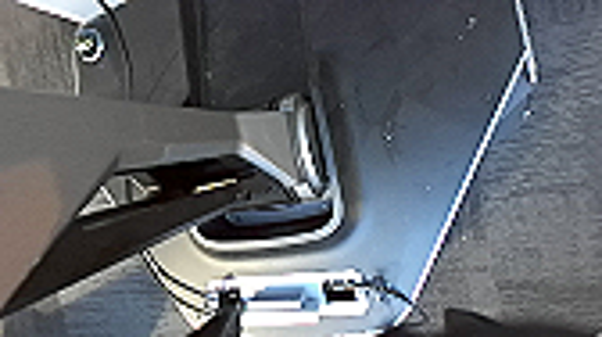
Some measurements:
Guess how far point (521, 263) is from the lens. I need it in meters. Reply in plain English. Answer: That's 0.603 m.
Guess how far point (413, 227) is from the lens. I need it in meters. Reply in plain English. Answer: That's 0.368 m.
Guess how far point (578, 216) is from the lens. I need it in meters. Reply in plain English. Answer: That's 0.561 m.
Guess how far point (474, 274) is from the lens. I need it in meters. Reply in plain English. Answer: That's 0.632 m.
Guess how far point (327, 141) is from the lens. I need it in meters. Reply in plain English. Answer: That's 0.364 m.
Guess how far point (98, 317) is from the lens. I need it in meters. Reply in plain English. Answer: That's 0.967 m.
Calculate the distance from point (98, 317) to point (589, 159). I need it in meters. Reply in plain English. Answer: My estimate is 1.296 m.
